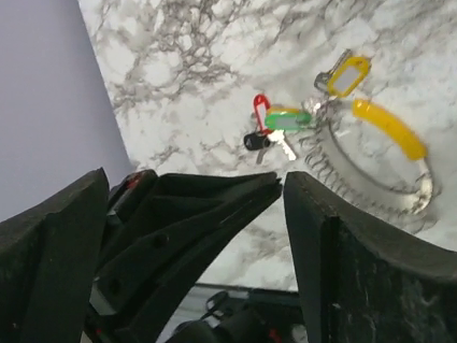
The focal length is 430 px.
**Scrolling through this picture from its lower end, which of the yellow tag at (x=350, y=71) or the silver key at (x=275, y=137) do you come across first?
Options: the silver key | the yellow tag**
the silver key

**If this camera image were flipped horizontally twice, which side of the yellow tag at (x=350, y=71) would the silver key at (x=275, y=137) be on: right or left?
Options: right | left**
left

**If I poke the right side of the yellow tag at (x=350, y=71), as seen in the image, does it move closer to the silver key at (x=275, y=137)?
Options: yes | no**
yes

